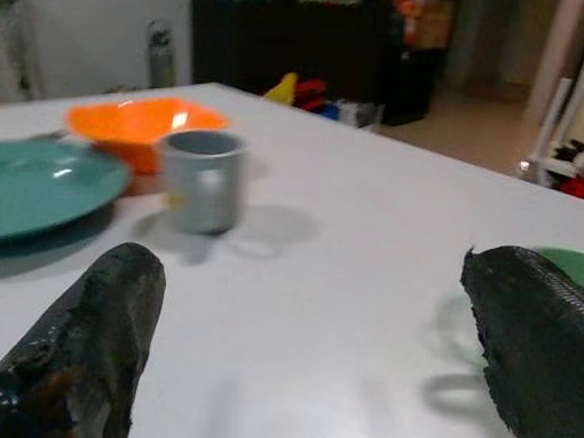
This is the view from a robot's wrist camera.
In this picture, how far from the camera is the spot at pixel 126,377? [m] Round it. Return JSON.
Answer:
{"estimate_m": 0.08}
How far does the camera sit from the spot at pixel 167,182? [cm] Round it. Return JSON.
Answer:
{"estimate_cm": 41}
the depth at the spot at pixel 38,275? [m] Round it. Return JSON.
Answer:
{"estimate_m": 0.36}
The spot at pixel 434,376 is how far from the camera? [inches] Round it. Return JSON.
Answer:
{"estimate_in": 12}
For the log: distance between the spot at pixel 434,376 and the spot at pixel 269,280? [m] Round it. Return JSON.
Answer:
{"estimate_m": 0.14}
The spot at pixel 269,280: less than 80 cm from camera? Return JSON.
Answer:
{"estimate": true}
